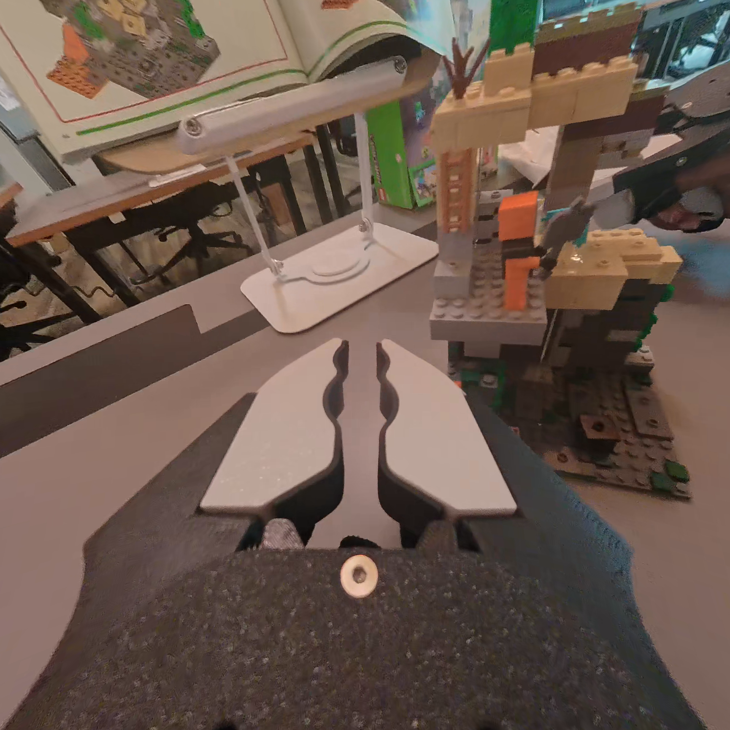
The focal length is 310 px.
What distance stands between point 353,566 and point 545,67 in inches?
6.91

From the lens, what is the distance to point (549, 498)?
66 millimetres

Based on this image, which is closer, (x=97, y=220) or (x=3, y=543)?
(x=3, y=543)

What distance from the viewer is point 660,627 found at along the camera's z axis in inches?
5.01

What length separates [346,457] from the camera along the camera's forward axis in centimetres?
20.9

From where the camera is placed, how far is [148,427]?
26.3 cm

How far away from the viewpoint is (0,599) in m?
0.185

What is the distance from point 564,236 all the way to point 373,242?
345mm

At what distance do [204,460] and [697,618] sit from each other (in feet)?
0.663

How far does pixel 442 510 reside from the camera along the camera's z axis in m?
0.064

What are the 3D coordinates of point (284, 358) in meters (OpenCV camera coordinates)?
(-0.077, -0.006, 0.293)

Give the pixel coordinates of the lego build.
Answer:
[553, 276]

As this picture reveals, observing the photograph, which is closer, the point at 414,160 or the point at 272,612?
the point at 272,612

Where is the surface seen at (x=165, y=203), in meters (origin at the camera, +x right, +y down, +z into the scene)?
(-0.924, -0.748, 1.422)

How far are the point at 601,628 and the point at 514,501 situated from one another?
2.2 centimetres

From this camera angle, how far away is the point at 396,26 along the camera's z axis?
0.769 feet

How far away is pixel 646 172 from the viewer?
0.737 feet

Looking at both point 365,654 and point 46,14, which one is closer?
point 365,654
